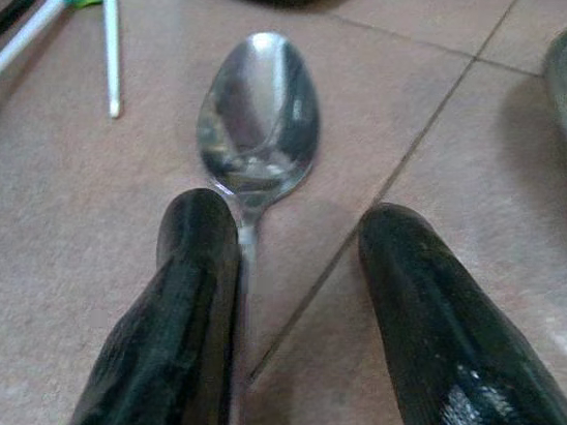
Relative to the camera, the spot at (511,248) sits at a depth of 11.9 cm.
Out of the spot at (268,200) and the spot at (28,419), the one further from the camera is the spot at (268,200).
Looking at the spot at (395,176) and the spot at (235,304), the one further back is the spot at (395,176).
